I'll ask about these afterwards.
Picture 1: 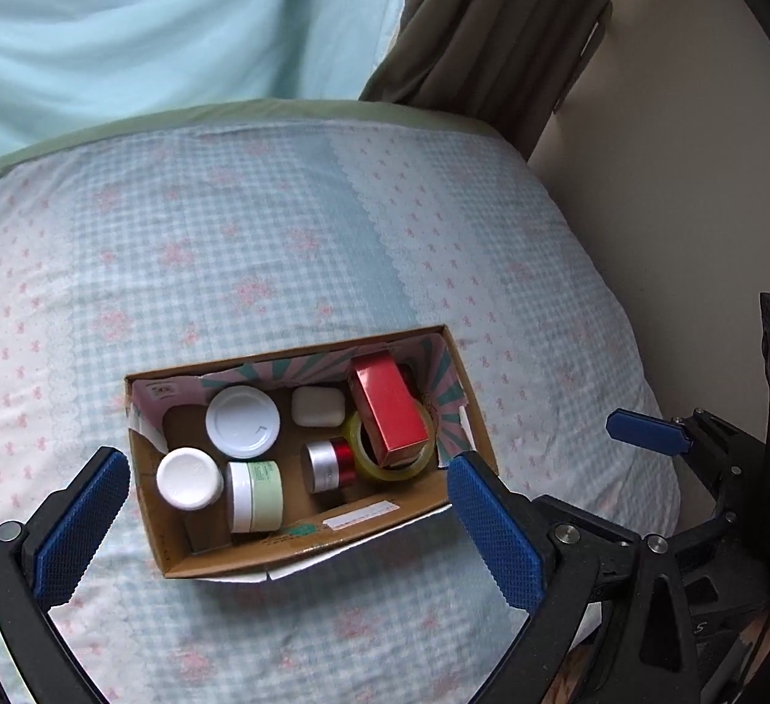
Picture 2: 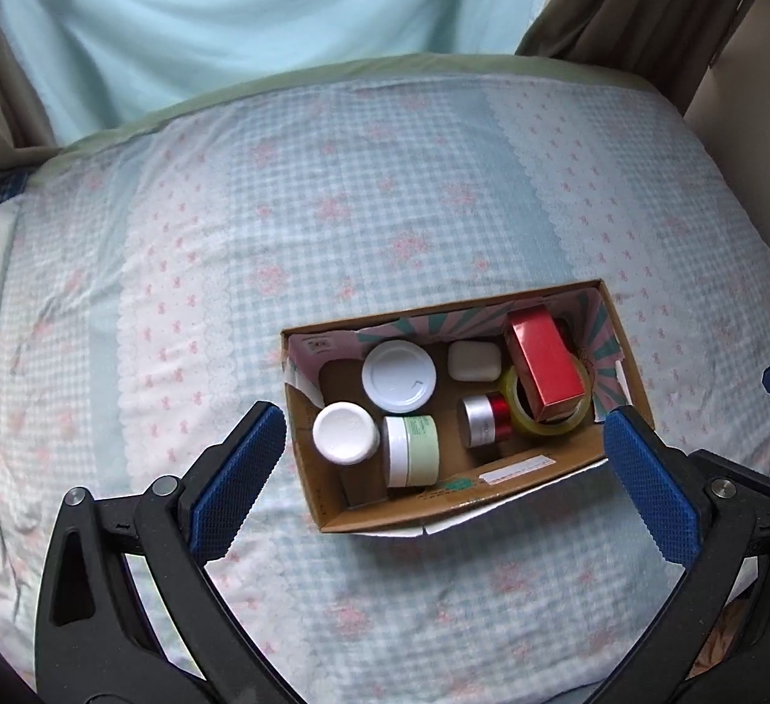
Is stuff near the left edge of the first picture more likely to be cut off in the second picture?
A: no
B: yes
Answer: A
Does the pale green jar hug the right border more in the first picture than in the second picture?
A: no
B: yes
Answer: A
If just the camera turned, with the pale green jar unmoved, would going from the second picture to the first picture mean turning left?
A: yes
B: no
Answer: B
